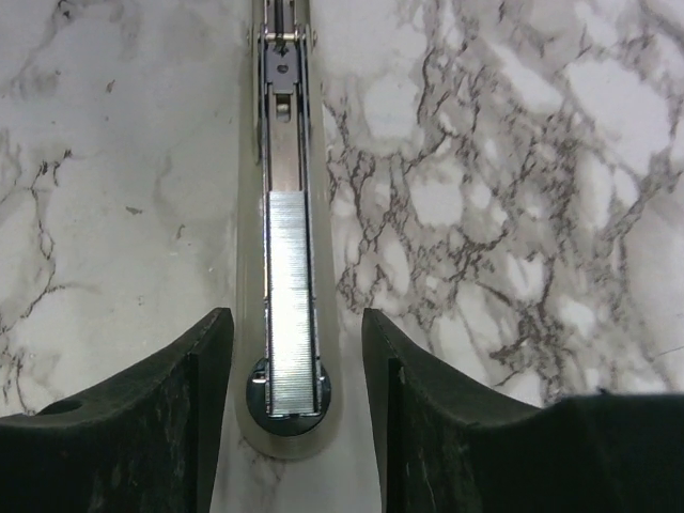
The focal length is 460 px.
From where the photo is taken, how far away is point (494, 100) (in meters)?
0.203

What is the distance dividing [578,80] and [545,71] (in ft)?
0.051

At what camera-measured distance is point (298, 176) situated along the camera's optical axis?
0.155 meters

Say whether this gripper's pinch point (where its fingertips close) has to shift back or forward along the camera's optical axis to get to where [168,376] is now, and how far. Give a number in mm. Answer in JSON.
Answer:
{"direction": "back", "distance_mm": 62}

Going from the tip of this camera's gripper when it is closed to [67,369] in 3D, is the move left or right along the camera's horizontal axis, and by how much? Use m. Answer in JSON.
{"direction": "left", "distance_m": 0.080}

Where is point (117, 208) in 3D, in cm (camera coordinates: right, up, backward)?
(-8.5, 1.8, -17.0)

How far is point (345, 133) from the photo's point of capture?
0.624 feet

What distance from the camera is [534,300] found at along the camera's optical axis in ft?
0.593

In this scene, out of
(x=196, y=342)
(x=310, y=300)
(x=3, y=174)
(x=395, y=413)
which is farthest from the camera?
(x=3, y=174)

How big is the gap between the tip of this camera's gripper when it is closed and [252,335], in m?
0.024

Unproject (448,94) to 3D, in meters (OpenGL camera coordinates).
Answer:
(0.045, 0.069, -0.201)

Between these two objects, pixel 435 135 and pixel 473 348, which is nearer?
pixel 473 348

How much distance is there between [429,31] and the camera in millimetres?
209

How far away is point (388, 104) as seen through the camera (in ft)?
0.644

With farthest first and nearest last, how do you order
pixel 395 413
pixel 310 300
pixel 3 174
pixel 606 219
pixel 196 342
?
1. pixel 606 219
2. pixel 3 174
3. pixel 310 300
4. pixel 196 342
5. pixel 395 413

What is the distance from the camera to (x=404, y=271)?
177 mm

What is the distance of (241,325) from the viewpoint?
16.4 centimetres

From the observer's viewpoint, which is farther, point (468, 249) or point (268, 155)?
point (468, 249)

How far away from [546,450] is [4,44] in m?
0.237

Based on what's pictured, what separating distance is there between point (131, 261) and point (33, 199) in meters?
0.046

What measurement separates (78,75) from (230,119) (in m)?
0.065

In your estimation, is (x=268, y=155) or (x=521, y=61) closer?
(x=268, y=155)

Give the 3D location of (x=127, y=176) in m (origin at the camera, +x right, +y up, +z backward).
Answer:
(-0.083, 0.031, -0.174)

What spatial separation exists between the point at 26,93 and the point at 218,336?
140 mm

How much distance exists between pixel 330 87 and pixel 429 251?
80mm

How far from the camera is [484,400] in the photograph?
0.077 m

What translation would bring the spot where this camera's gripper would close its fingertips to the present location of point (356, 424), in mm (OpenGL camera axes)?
(19, -38, -12)
